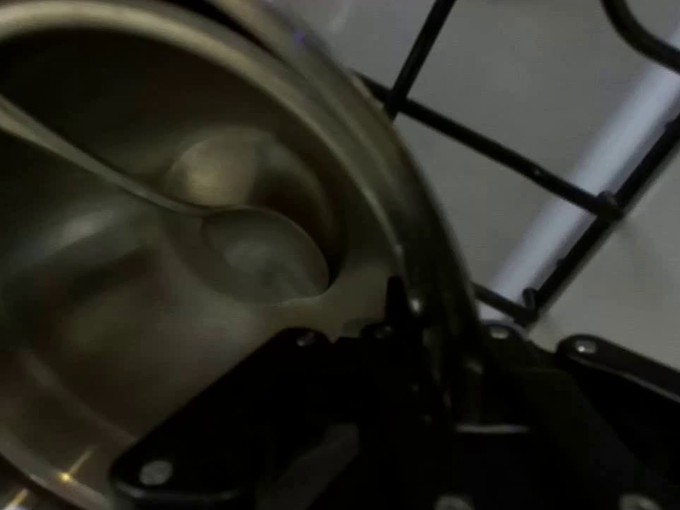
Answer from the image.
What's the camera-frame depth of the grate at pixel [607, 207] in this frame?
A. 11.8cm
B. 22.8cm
B.
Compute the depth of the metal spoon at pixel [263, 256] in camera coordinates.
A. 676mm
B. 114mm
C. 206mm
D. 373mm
C.
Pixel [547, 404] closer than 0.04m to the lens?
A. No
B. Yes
A.
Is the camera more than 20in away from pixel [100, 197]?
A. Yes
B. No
B.
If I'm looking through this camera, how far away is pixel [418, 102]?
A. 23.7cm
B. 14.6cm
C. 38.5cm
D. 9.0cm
A.
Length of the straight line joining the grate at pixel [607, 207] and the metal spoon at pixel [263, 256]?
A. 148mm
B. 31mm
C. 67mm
A.
